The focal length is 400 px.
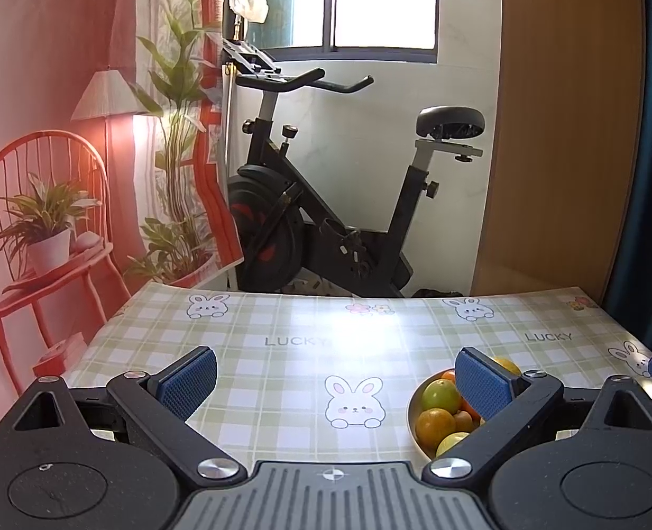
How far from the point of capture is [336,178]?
1585 millimetres

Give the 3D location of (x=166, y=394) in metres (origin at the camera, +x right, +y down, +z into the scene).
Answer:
(-0.044, 0.035, 0.098)

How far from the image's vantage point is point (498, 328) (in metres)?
0.600

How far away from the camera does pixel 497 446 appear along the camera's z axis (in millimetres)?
64

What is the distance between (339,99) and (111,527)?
156.8 cm

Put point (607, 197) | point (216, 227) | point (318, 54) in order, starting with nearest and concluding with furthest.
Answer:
point (607, 197), point (216, 227), point (318, 54)

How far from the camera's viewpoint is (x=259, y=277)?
1512mm

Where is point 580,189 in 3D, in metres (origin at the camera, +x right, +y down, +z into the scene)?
(0.514, -0.151, 0.670)

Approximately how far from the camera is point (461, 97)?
1260mm

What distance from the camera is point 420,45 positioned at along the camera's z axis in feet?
4.502

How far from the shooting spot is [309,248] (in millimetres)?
1446

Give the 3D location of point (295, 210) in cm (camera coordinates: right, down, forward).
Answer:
(-10.5, -19.0, 137.1)

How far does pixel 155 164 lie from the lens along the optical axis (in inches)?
42.40

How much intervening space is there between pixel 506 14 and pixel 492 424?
2.719 ft

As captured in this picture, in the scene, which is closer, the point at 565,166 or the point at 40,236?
the point at 565,166

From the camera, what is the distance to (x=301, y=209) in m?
1.396

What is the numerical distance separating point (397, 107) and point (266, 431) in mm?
1274

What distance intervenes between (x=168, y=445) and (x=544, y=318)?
27.54 inches

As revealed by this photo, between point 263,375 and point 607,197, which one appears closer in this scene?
point 263,375

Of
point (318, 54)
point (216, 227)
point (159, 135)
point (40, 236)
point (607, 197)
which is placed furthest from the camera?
point (318, 54)

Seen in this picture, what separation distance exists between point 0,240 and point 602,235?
4.188 feet

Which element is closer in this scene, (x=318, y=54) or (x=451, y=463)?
(x=451, y=463)

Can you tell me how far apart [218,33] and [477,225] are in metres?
1.176
